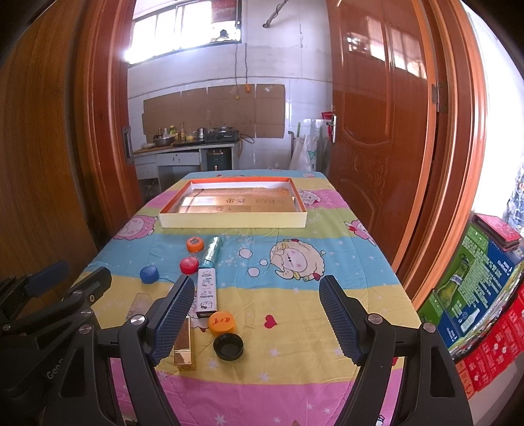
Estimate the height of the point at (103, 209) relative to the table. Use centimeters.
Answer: about 5.2cm
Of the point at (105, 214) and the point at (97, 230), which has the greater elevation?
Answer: the point at (105, 214)
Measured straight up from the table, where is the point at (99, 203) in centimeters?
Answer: about 6.8cm
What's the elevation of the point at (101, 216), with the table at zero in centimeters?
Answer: about 3.8cm
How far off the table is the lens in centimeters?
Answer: about 20.1cm
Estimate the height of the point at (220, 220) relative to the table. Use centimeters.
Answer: about 1.8cm
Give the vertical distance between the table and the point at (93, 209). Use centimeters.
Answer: about 5.5cm
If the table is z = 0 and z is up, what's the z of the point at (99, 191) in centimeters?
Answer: about 9.6cm
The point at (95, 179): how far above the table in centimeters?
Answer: about 12.6cm
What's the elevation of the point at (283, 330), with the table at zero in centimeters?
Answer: about 0.0cm
